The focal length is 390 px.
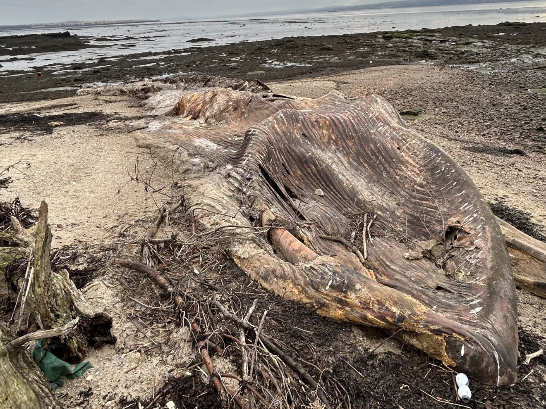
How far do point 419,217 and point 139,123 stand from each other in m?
7.38

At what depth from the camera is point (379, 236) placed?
3.96m

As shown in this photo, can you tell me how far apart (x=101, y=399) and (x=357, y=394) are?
1.64 meters

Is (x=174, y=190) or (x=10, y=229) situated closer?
(x=10, y=229)

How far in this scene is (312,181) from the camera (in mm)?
4584

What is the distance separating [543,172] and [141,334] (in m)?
7.22

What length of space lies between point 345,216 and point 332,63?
1875 centimetres

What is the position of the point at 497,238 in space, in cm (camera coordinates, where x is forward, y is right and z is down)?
(338, 191, 29)

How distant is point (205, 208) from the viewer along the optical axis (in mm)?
4159

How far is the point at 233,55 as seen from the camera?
24.9 metres

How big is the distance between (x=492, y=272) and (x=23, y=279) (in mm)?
3466

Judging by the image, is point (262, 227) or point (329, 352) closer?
point (329, 352)

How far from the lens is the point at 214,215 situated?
158 inches

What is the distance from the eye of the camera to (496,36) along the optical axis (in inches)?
1134

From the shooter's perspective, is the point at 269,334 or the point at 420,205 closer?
the point at 269,334

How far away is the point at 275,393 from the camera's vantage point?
2446 millimetres

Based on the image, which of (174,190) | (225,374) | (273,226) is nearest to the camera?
(225,374)

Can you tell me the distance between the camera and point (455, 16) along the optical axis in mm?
75942

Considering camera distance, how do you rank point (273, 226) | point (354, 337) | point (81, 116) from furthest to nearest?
point (81, 116) > point (273, 226) > point (354, 337)

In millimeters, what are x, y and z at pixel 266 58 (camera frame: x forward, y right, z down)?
(23434, -389, -8685)

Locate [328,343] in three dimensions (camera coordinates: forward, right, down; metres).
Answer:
(2.89, 0.40, 1.02)

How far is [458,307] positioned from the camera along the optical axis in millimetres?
2856

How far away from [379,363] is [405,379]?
19cm
